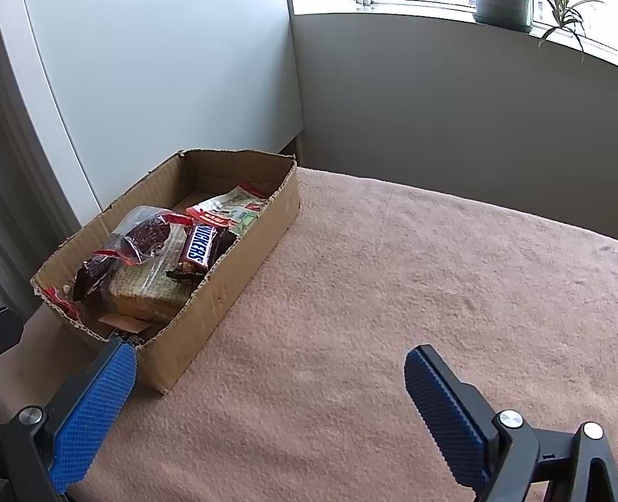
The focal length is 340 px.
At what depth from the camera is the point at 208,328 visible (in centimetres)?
25.6

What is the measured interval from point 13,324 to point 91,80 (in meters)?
0.33

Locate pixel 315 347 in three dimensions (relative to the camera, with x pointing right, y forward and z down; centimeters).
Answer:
(0.6, 25.3, 7.3)

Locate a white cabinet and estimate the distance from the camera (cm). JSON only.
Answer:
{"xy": [155, 55], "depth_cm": 38.9}

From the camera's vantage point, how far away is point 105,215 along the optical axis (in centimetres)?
31.2

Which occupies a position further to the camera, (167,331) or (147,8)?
(147,8)

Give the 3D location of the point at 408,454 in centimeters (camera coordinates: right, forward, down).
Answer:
(6.7, 18.5, 12.9)

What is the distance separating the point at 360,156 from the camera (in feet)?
2.89

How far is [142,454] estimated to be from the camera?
0.608 feet

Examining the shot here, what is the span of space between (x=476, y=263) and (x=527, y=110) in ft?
1.85

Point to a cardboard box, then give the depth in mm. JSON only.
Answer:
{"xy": [205, 321], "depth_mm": 246}

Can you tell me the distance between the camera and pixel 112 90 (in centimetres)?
34.3

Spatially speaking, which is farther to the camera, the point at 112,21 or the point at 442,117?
the point at 442,117

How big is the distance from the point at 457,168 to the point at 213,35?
63.4 cm

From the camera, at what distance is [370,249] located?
1.089 feet

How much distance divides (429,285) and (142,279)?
247 mm

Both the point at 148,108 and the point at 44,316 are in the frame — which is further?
the point at 148,108

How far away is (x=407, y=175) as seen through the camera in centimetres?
86.0

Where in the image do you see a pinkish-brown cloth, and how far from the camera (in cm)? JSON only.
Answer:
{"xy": [432, 299], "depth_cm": 28.1}

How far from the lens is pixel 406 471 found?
177mm
